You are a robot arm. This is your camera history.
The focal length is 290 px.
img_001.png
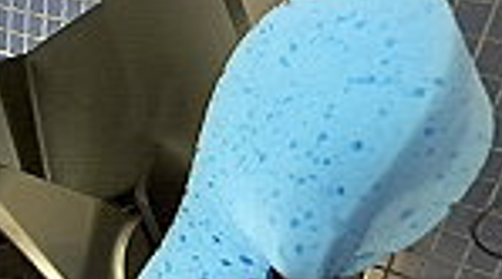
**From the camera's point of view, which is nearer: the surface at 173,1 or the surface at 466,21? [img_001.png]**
surface at 173,1

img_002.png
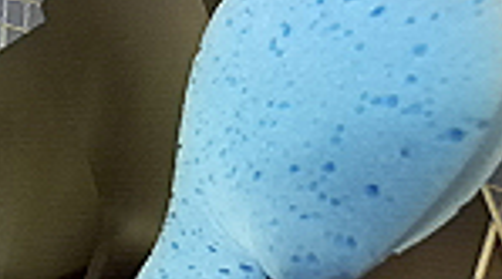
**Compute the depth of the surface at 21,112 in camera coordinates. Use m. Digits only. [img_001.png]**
0.380

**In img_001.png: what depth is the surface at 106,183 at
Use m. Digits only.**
0.350

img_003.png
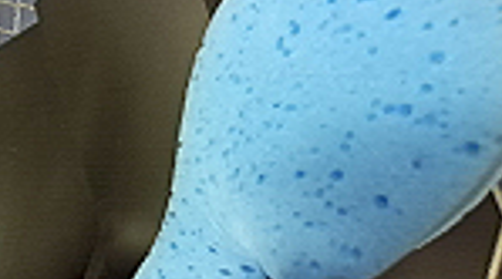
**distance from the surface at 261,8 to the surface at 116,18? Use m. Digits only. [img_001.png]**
0.159

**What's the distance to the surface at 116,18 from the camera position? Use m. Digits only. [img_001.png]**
0.310

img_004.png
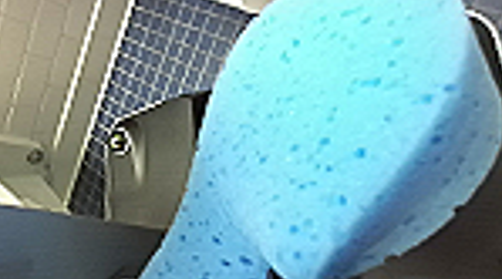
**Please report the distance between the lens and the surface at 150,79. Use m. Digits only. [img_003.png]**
0.193

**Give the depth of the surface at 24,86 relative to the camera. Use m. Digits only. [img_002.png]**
0.283

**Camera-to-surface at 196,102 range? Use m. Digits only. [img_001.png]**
0.284

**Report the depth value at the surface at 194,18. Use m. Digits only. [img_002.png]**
0.192

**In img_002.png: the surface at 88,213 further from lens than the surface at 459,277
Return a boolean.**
True

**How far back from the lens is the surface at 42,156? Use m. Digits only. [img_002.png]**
0.265

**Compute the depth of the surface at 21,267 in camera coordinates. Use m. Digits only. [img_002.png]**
0.263

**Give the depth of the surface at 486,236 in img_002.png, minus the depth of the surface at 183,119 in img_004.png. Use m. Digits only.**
-0.378

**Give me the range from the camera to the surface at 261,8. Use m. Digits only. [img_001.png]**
0.264

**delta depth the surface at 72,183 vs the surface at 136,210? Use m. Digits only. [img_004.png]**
0.282

